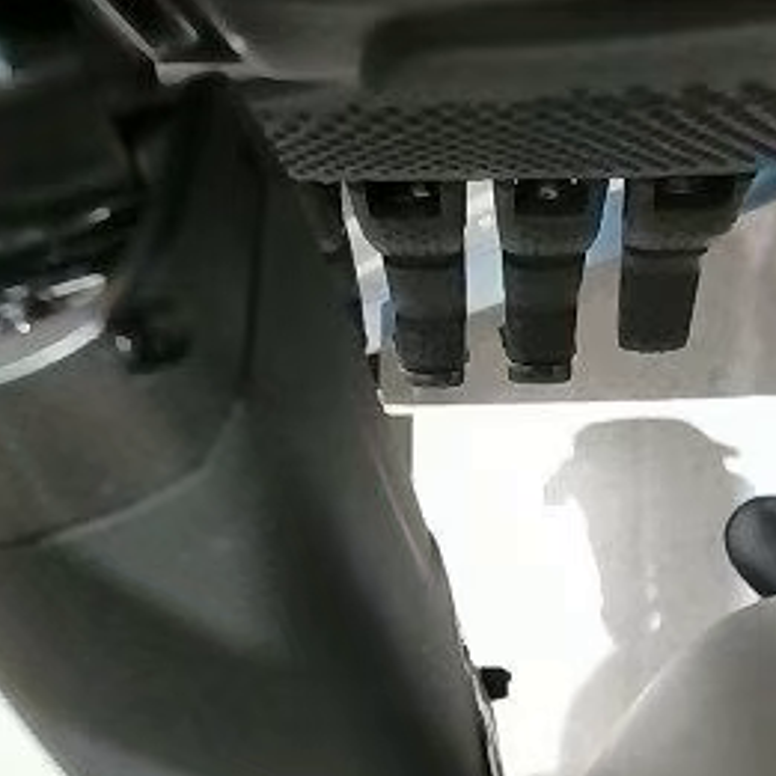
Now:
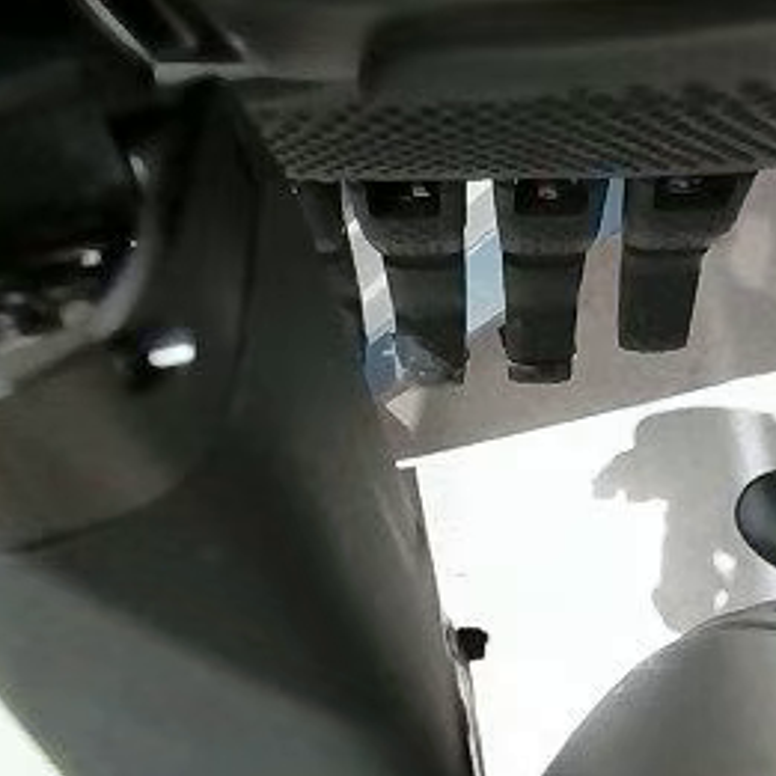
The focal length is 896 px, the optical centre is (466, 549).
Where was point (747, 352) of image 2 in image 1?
[772, 371]
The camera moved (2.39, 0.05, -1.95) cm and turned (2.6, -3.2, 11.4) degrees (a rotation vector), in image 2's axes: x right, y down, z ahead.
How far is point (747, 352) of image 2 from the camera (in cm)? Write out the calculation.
Same point in image 1: (772, 371)
Lens distortion: small
Without the rotation = (772, 371) rotated by (-2.6, 3.2, -11.4) degrees = (787, 347)
Shift in x = 787 - 747 = 40 px
Pixels from centre = 787 - 466 = 321 px
Depth = (focal length · move right - pixels from centre · move ahead) / shift = (896 · 2.39 - 321 · (-1.95)) / 40 = (2141.44 - (-625.95)) / 40 = 2767.39 / 40 = 69.2 cm
